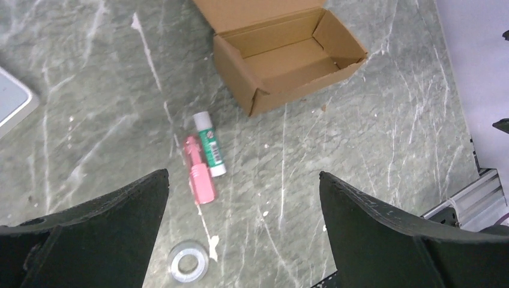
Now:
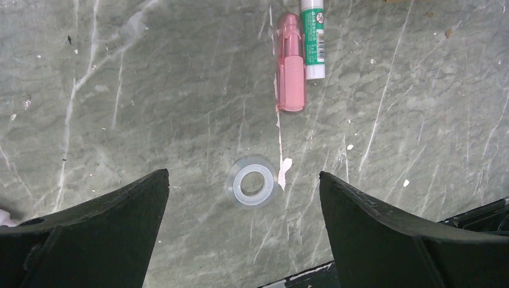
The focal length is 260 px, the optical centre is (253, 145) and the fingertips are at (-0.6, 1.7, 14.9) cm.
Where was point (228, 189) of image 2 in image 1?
[170, 273]
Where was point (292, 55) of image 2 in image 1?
[197, 164]
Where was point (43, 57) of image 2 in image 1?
[12, 216]
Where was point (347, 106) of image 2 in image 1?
[254, 184]
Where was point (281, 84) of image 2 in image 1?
[194, 185]
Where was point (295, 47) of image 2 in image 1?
[197, 158]
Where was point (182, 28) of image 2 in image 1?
[111, 167]
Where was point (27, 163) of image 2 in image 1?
out of view
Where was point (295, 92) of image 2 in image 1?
[205, 189]
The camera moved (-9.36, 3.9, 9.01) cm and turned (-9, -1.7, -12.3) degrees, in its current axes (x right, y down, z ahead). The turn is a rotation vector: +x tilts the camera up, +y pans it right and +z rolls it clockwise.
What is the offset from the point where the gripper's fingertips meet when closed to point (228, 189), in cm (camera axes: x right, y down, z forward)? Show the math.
Same point in image 1: (170, 273)
Lens distortion: small
Without the rotation = (170, 273) rotated by (9, 1.7, 12.3) degrees = (163, 207)
Shift in x = 163 − 228 = -65 px
Pixels from centre = 163 − 253 = -90 px
Depth = (focal length × move right − pixels from centre × move ahead) ÷ shift = (260 × (-9.36) − (-90) × 9.01) ÷ (-65) = (-2433.6 − (-810.9)) ÷ (-65) = -1622.7 ÷ (-65) = 25.0 cm
Right of the camera = (x − centre x) × depth ÷ focal length = (228 − 253) × 25.0 ÷ 260 = -2.4 cm
Down from the camera = (y − centre y) × depth ÷ focal length = (189 − 145) × 25.0 ÷ 260 = 4.2 cm
Offset = (right, down, depth) − fingertips = (-2.4, 4.2, 25.0) − (-0.6, 1.7, 14.9) = (-1.8, 2.5, 10.1) cm
Is that point where the fingertips would close? no
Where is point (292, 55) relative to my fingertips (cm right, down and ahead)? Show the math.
Same point in image 1: (197, 164)
Lens distortion: small
Without the rotation = (197, 164) rotated by (9, 1.7, 12.3) degrees = (206, 112)
Shift in x = 206 − 292 = -86 px
Pixels from centre = 206 − 253 = -47 px
Depth = (focal length × move right − pixels from centre × move ahead) ÷ shift = (260 × (-9.36) − (-47) × 9.01) ÷ (-86) = (-2433.6 − (-423.47)) ÷ (-86) = -2010.13 ÷ (-86) = 23.4 cm
Right of the camera = (x − centre x) × depth ÷ focal length = (292 − 253) × 23.4 ÷ 260 = 3.5 cm
Down from the camera = (y − centre y) × depth ÷ focal length = (55 − 145) × 23.4 ÷ 260 = -8.1 cm
Offset = (right, down, depth) − fingertips = (3.5, -8.1, 23.4) − (-0.6, 1.7, 14.9) = (4.1, -9.8, 8.5) cm
Is that point where the fingertips would close? no
